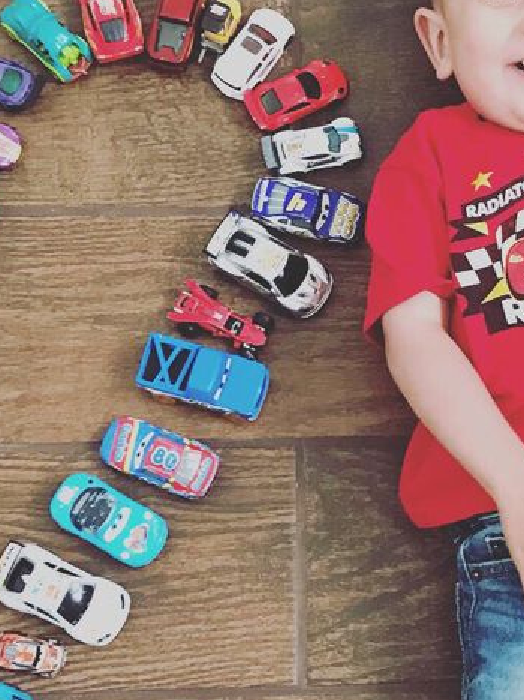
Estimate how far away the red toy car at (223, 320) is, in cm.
113.4
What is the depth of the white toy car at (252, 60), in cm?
118.7
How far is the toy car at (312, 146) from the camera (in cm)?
117.0
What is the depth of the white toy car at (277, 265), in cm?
113.4
